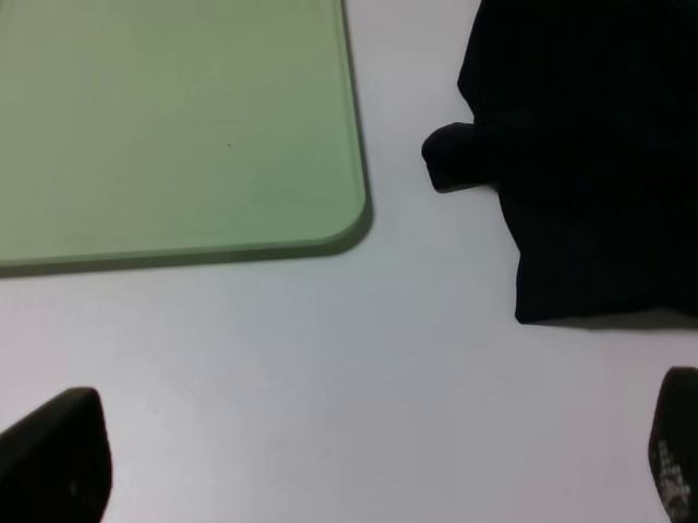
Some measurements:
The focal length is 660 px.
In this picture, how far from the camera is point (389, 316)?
38.4 cm

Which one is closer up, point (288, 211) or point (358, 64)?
point (288, 211)

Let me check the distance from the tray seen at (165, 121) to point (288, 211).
10.9 cm

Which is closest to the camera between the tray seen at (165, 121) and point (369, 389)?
point (369, 389)

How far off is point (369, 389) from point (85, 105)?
27.0 cm

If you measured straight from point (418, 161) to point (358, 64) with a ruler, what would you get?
9.3 cm

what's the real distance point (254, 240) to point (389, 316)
9.4 cm

